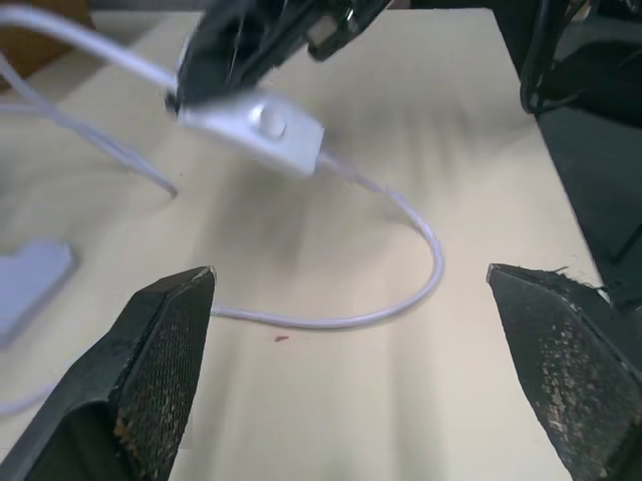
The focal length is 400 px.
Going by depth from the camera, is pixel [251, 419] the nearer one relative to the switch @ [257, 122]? No
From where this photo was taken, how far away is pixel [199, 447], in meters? Somewhere near 0.166 m.
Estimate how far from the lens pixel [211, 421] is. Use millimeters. Close to 173 mm.
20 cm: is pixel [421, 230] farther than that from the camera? Yes
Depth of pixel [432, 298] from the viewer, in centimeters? 20.8 cm.
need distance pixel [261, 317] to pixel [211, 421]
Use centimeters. Estimated: 5.4 cm.
